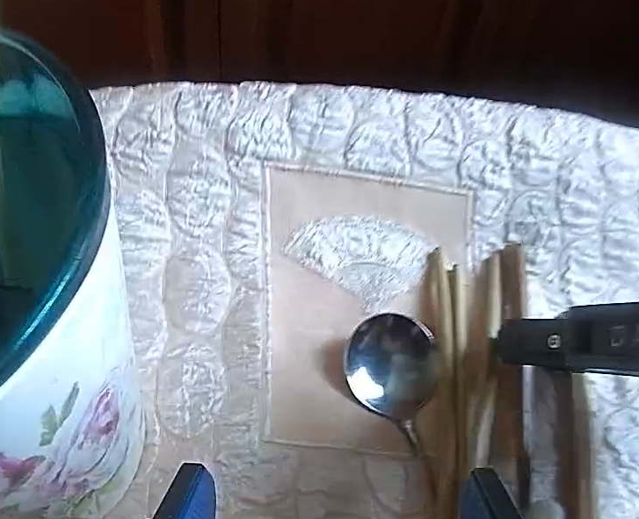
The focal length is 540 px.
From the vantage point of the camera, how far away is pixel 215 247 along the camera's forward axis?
0.244 m

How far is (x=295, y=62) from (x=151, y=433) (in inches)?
24.64

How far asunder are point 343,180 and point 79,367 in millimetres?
169

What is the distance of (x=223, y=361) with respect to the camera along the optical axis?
0.735 ft

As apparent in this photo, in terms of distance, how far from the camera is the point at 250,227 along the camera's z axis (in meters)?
0.247

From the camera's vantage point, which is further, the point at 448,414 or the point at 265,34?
the point at 265,34

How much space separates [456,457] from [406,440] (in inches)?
0.84

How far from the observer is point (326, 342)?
234mm

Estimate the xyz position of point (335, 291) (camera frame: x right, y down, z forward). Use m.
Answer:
(0.007, 0.014, 0.242)

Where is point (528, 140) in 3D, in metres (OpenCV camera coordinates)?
(0.111, -0.067, 0.274)

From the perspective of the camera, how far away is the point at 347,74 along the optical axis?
0.749 m

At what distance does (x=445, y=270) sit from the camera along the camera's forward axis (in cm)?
24.5

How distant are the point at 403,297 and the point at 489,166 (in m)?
0.086

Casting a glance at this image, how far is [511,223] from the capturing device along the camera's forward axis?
25.4 centimetres

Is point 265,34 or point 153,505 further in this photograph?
point 265,34

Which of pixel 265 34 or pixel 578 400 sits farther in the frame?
pixel 265 34

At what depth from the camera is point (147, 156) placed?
25.3 centimetres

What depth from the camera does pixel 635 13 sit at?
27.47 inches

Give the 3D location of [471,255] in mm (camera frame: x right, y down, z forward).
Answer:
(71, -3, 247)

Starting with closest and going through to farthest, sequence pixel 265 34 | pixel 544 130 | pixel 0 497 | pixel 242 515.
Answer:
pixel 0 497 → pixel 242 515 → pixel 544 130 → pixel 265 34

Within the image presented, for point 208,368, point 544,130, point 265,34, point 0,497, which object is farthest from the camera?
point 265,34

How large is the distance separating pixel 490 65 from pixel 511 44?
4.8 cm

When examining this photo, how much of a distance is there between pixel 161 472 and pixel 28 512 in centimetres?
6.4
